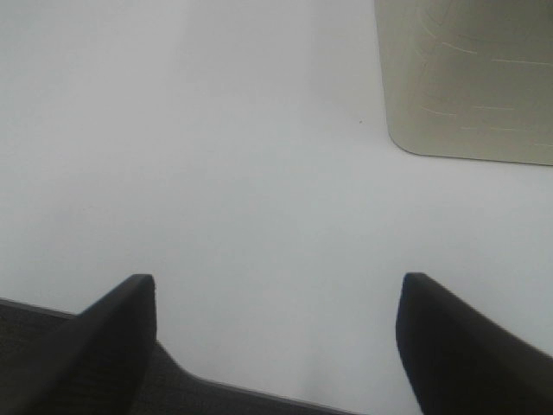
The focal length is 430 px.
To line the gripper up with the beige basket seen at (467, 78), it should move 5.8 in right and 1.4 in up.
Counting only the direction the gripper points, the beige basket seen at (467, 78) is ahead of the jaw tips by 9.1 in.
